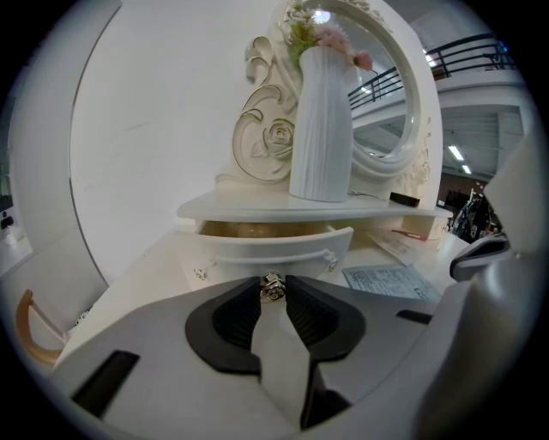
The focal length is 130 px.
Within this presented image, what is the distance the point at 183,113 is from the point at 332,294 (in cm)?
33.8

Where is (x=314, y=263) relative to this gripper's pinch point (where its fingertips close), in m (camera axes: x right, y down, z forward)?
(0.029, -0.011, 0.002)

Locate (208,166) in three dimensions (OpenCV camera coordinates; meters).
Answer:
(-0.118, -0.093, 0.212)

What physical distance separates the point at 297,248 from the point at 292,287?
0.102ft

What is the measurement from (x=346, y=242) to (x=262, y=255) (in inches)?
3.38

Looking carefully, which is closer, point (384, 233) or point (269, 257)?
point (269, 257)

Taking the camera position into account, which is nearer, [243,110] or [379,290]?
[379,290]

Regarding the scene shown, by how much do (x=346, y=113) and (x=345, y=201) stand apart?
12.3 cm

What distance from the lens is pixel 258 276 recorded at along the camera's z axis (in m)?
0.102

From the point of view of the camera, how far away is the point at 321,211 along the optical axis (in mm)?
126

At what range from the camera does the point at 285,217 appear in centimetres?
11.6

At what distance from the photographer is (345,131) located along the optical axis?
13.5 centimetres

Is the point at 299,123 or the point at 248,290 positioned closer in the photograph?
the point at 248,290

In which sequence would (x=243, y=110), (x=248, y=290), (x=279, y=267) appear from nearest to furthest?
(x=248, y=290) < (x=279, y=267) < (x=243, y=110)

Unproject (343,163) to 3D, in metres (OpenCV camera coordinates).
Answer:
(0.090, -0.069, 0.148)

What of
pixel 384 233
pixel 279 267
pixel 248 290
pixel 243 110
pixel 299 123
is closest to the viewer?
pixel 248 290

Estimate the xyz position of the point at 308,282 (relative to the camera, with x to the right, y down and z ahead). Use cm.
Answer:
(2.5, 4.8, 8.7)

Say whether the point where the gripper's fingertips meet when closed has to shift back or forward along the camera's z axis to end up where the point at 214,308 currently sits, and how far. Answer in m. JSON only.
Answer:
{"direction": "back", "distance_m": 0.053}

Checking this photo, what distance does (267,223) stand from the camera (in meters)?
0.124

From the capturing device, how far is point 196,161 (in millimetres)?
208

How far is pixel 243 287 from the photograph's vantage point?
0.083m

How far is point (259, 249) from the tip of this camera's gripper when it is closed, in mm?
36

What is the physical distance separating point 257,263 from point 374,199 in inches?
10.29

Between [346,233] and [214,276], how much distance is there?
13.0cm

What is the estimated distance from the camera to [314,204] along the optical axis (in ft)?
0.477

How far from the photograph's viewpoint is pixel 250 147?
0.209m

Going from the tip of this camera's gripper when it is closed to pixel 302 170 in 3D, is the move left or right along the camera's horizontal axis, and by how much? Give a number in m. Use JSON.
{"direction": "right", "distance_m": 0.030}
